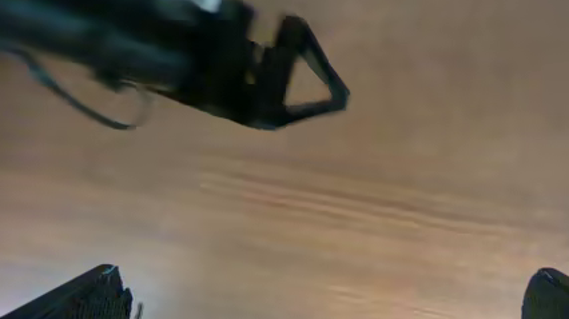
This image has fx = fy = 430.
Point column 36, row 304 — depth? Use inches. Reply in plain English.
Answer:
The range from the camera to point column 36, row 304 is 3.1 inches.
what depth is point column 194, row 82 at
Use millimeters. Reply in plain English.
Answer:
From where the picture was taken, point column 194, row 82 is about 257 millimeters away.
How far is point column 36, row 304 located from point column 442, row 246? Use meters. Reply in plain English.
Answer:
Between point column 36, row 304 and point column 442, row 246, the distance is 0.349 meters.
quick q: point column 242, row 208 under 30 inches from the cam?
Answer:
Yep.
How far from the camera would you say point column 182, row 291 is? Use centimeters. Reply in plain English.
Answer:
Point column 182, row 291 lies at roughly 44.8 centimeters from the camera.
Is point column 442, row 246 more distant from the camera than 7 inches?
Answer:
Yep.
